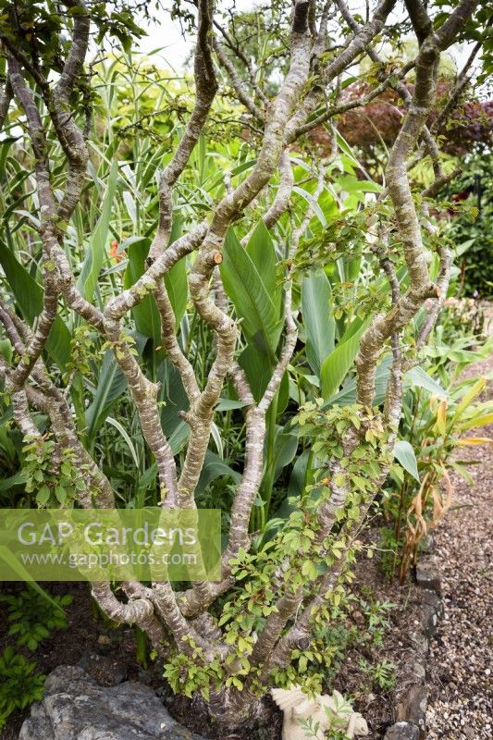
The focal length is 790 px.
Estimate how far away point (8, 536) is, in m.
2.416
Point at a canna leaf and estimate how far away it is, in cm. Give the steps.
Position in the image: (99, 239)
Endpoints: (86, 298), (116, 159)
Size in pixels = √((116 - 86)² + (298 - 159)²) = 142 px
Real size ≈ 39.0 cm
Distance = focal length × real size / size in pixels = 790 × 39.0 / 142 = 217.0 cm
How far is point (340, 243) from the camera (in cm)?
187.8
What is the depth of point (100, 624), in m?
2.610
